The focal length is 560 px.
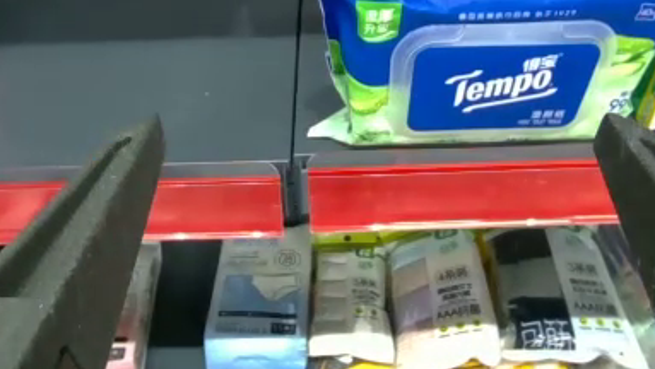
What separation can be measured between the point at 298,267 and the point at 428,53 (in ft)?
1.608

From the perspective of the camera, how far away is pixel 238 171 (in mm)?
331

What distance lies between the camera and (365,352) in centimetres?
68.0

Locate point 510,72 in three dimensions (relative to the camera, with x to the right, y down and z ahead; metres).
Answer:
(0.096, -0.059, 0.289)

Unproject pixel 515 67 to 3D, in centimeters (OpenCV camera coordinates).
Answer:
(9.8, -6.1, 28.7)

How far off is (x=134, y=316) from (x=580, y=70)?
1.910 feet

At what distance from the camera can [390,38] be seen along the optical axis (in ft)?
0.894

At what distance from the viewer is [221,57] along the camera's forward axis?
0.417 meters

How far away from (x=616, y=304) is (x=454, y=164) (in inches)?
17.74

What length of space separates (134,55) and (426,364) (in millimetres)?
470

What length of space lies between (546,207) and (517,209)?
1.8cm

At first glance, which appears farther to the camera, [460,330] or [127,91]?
[460,330]

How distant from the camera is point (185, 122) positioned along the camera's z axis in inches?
14.21

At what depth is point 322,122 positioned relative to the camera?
351 millimetres

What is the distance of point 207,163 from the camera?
0.331 metres

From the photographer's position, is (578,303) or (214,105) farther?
(578,303)

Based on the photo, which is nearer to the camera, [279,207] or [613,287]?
[279,207]

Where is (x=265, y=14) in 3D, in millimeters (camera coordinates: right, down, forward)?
(-50, -143, 464)

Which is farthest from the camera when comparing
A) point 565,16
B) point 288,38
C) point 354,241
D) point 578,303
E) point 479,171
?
point 354,241

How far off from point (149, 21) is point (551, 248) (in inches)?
20.28

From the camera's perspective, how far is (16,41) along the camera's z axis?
0.438 meters

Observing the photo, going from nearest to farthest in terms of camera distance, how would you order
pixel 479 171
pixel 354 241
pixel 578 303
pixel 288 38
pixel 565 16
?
pixel 565 16
pixel 479 171
pixel 288 38
pixel 578 303
pixel 354 241

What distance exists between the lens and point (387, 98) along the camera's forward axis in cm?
29.9
